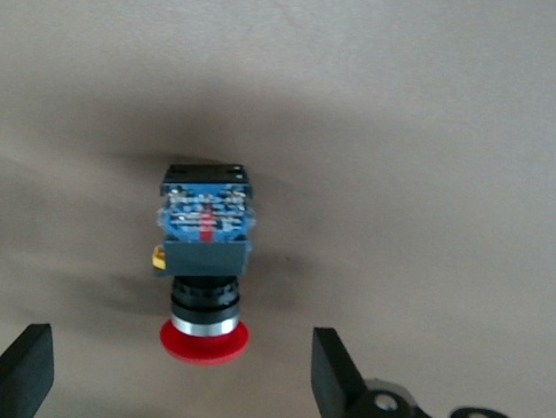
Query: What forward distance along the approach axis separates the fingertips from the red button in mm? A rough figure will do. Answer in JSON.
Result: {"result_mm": 19}
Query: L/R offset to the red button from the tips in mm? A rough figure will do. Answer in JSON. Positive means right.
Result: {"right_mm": 6}
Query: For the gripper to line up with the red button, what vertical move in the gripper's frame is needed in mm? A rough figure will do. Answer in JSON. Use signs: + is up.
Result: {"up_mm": -11}
